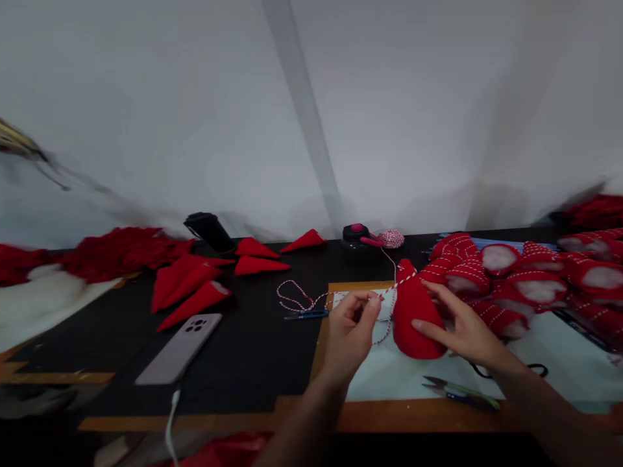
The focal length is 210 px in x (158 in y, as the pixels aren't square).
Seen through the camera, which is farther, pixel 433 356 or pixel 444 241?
pixel 444 241

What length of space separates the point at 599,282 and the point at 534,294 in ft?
0.36

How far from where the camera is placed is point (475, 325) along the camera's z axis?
199mm

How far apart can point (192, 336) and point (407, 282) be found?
51.7 cm

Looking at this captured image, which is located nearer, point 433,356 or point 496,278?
point 433,356

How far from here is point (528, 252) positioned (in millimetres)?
335

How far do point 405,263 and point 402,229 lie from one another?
48.4 centimetres

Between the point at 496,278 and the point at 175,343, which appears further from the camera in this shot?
the point at 175,343

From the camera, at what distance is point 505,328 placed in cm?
29.2

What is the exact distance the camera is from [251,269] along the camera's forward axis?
67.9 centimetres

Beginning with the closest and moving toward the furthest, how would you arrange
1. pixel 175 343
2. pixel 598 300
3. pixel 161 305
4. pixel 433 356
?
pixel 433 356 < pixel 598 300 < pixel 175 343 < pixel 161 305

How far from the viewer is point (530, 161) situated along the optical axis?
0.50m

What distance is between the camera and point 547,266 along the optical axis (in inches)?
12.00

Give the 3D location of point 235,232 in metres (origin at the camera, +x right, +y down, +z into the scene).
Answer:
(-0.300, -0.005, 0.966)

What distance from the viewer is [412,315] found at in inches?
9.38

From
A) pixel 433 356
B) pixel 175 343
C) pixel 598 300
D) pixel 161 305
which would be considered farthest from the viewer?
pixel 161 305

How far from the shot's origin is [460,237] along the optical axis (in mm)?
526

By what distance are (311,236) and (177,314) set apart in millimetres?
427

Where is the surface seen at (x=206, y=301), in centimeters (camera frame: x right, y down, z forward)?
(-25.1, 22.8, 59.9)

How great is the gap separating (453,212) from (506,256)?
294 mm

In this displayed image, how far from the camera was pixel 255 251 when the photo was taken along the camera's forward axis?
795mm

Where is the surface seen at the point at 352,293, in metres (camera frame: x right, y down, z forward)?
(0.055, 0.106, 0.266)

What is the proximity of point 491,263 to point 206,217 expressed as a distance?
856mm
